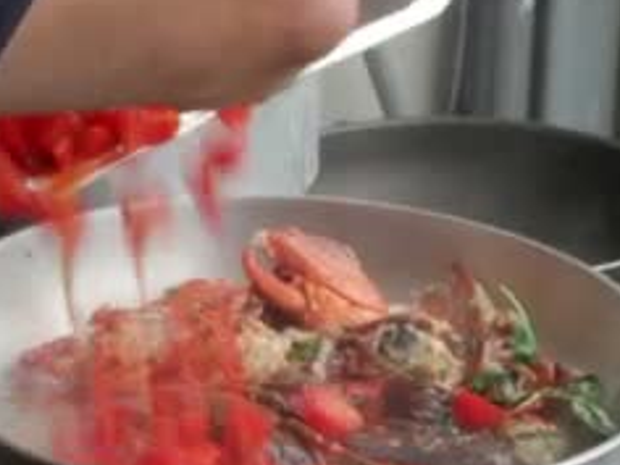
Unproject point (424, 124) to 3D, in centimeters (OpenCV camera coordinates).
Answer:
(9, -8, 125)

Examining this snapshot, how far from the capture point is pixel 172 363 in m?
0.85

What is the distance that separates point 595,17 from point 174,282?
899 mm

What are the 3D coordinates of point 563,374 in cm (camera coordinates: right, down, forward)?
(14, 8, 88)

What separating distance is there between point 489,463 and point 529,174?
49 cm

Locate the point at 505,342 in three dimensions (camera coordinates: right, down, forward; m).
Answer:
(0.11, 0.06, 0.89)

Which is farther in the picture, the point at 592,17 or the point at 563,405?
the point at 592,17

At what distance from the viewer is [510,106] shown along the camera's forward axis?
1724 mm

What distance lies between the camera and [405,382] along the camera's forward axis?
850 mm

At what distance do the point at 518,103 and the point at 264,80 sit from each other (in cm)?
128

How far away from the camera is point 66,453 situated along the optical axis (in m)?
0.77

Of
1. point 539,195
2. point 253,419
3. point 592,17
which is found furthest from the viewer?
point 592,17

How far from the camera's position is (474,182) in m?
1.25

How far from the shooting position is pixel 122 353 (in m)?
0.87

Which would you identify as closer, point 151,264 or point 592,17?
point 151,264

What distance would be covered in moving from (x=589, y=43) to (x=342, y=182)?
0.61 meters

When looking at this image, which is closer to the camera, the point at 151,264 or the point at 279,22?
the point at 279,22

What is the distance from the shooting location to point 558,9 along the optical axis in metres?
1.74

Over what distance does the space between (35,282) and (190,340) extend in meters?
0.12

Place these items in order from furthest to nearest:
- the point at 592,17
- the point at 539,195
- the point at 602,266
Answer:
the point at 592,17 → the point at 539,195 → the point at 602,266

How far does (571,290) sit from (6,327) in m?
0.32

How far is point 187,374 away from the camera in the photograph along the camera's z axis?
0.84 m

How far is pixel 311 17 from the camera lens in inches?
17.9
